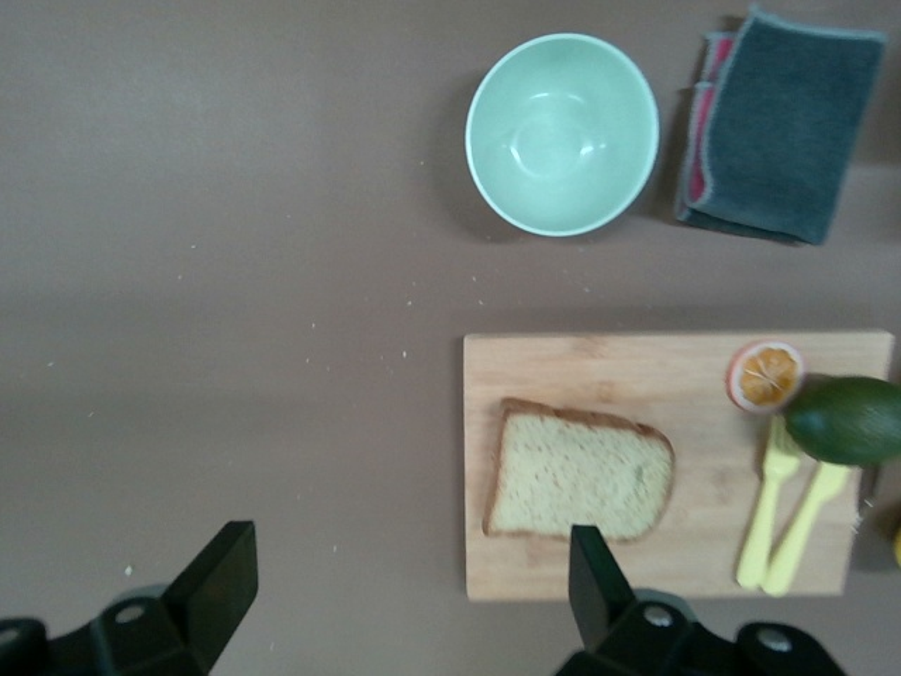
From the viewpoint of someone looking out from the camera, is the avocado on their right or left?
right
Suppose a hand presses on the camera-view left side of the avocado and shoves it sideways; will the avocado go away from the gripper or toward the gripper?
away from the gripper
